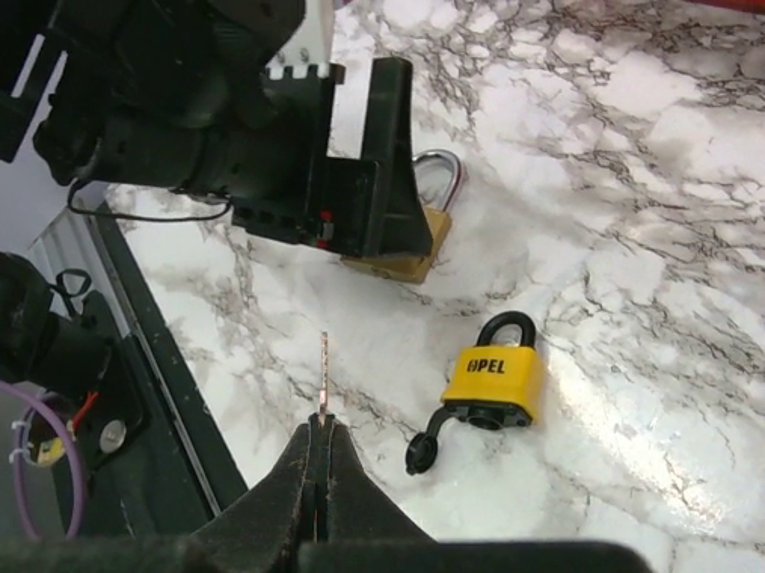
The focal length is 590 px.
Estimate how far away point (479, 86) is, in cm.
43.6
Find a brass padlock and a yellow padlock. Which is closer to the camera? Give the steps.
Brass padlock: at (402, 272), depth ~ 38.7 cm
Yellow padlock: at (492, 389), depth ~ 30.0 cm
Compare the depths: 30.0 < 38.7
Closer to the camera: yellow padlock
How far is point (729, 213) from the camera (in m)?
0.302
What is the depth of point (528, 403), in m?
0.295
